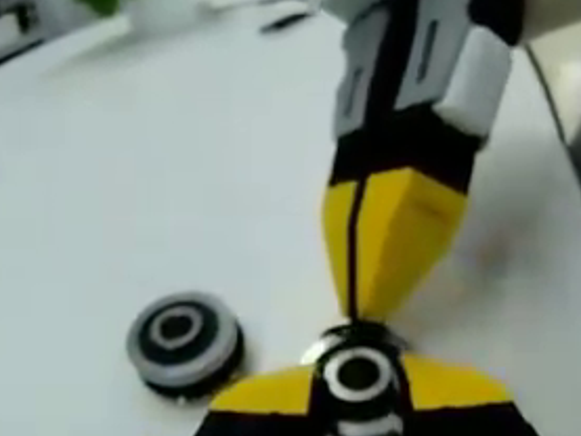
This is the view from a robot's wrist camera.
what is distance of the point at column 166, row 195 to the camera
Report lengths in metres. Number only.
0.268
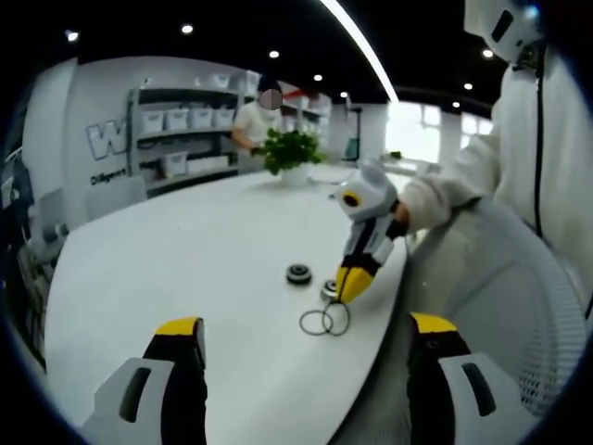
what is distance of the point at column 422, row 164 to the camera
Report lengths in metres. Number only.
3.923
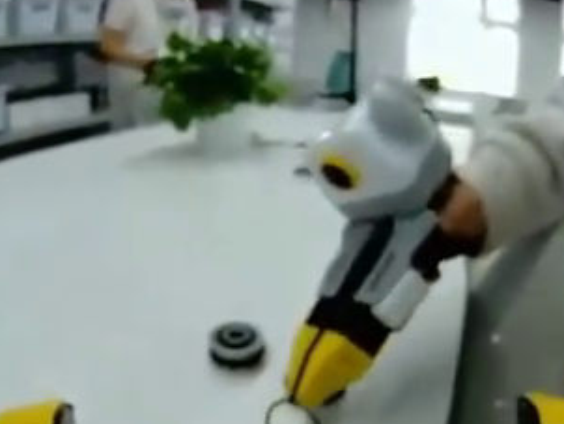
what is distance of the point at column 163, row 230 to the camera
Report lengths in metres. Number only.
0.514
